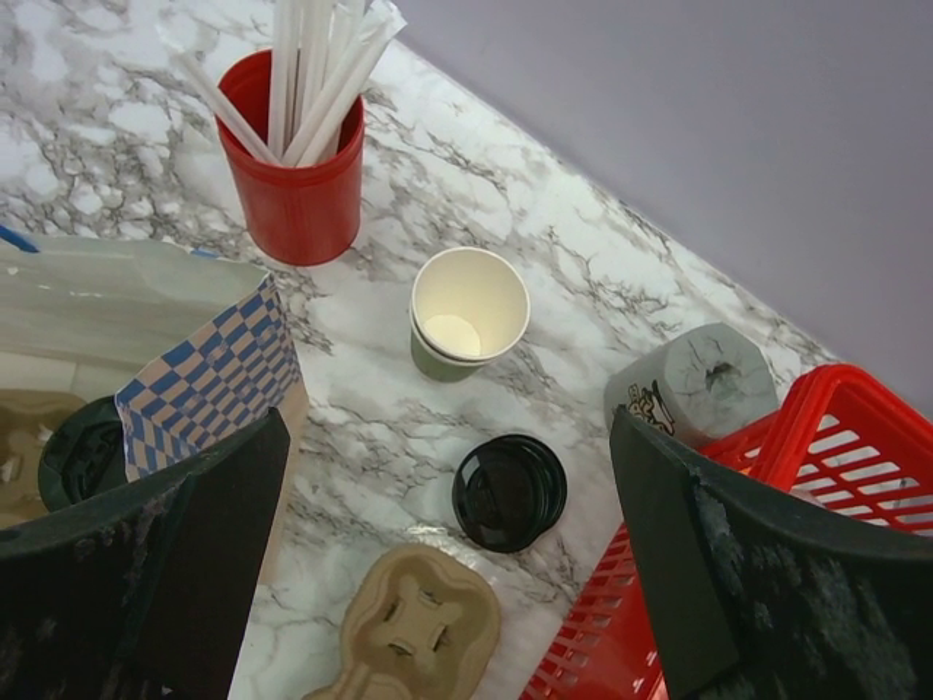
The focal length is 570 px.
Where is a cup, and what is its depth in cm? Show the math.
Location: (471, 305)
Opposite edges: (411, 314), (529, 314)
Size in the image = 529 − 411 = 118 px
Real size ≈ 8.8 cm
Depth = focal length × real size / size in the image = 570 × 8.8 / 118 = 42.5 cm
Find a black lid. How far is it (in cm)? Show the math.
Location: (510, 481)
Opposite edges: (464, 528), (552, 455)
Size in the image = √((552 − 464)² + (528 − 455)²) = 114 px
Real size ≈ 10.1 cm
Depth = focal length × real size / size in the image = 570 × 10.1 / 114 = 50.5 cm
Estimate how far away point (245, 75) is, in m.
0.421
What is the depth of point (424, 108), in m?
0.618
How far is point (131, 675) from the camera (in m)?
0.082
